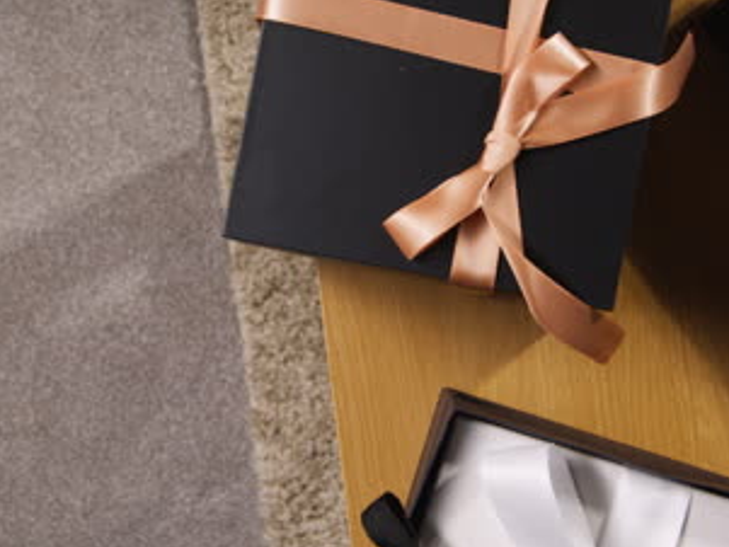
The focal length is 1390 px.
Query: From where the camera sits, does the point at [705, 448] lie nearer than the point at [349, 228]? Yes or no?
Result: no
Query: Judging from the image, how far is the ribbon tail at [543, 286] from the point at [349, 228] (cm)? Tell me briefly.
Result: The 3D distance between the ribbon tail at [543, 286] and the point at [349, 228] comes to 11.3 cm.
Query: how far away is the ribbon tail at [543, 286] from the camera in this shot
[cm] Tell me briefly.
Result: In camera coordinates, the ribbon tail at [543, 286] has a depth of 77.6 cm.
